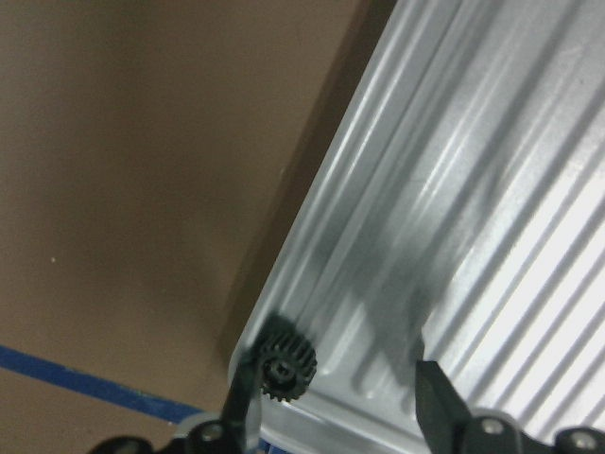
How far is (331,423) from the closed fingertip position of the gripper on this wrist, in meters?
0.018

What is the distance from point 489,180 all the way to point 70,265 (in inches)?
5.84

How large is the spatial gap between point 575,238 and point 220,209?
0.116 meters

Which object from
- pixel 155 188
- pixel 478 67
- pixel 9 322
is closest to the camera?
pixel 478 67

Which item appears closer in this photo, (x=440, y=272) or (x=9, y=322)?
(x=440, y=272)

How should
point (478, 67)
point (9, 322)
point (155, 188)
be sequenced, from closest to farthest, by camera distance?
point (478, 67) → point (155, 188) → point (9, 322)

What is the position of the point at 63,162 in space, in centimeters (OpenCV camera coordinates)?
(-8.2, -2.2, 15.0)

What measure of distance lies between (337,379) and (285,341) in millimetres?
28

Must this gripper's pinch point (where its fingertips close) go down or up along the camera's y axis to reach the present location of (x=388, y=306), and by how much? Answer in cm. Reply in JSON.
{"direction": "up", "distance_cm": 3.0}

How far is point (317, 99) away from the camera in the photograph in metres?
0.137

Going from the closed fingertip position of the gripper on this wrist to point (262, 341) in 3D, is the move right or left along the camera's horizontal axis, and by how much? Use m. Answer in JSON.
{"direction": "left", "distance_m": 0.027}

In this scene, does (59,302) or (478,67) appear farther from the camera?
(59,302)

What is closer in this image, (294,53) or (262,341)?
(294,53)

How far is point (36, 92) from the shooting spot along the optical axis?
14.4cm

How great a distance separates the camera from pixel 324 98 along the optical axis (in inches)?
5.38

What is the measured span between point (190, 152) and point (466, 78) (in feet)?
0.293

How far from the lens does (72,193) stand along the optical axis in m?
0.153

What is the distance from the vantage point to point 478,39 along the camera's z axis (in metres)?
0.127

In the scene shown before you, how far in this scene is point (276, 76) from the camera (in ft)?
0.446

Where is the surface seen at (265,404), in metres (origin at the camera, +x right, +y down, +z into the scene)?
(-0.015, 0.066, 0.163)

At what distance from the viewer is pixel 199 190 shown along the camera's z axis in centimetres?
14.8

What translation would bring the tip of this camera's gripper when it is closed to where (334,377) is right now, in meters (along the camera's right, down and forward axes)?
(-0.001, -0.002, 0.003)

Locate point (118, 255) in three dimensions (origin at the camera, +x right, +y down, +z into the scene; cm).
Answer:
(-6.7, 1.0, 15.8)

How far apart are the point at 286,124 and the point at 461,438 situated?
102 mm

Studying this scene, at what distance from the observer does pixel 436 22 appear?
0.127m

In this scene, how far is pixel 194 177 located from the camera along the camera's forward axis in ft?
0.483

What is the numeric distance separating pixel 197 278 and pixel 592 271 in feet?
0.437
